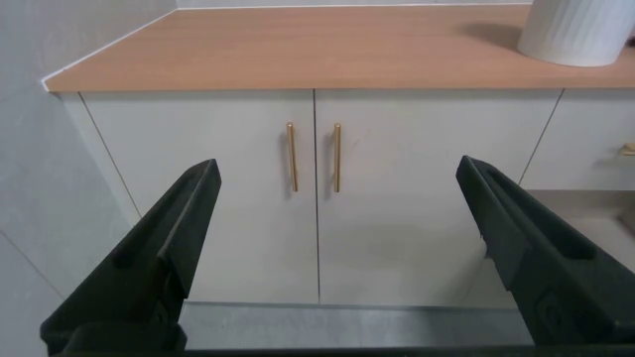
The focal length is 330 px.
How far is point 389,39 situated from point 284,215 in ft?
1.405

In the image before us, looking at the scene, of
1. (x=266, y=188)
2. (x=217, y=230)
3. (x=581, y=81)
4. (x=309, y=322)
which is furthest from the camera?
(x=309, y=322)

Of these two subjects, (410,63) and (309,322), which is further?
(309,322)

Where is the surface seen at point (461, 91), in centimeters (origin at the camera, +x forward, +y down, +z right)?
(50.8, -14.1, 22.8)

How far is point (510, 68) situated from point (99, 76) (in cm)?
66.1

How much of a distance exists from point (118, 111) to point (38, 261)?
27.0 cm

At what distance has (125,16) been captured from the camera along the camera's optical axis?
70.4 centimetres

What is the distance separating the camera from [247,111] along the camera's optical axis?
54.1 centimetres

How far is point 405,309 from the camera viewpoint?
1.022 meters

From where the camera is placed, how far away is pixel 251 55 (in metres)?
0.597

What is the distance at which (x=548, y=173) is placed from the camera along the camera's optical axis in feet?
1.999

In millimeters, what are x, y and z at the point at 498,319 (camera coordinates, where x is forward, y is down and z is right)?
(996, 425, 563)

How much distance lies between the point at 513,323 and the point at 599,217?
15.68 inches

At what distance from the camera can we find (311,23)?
79.1 cm

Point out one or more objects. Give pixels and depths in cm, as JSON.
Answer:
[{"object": "cabinet doors", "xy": [313, 198], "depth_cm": 66.8}]

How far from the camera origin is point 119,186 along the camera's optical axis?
66.0 centimetres

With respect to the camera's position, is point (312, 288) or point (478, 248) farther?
point (312, 288)

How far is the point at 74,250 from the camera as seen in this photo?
58.7 centimetres
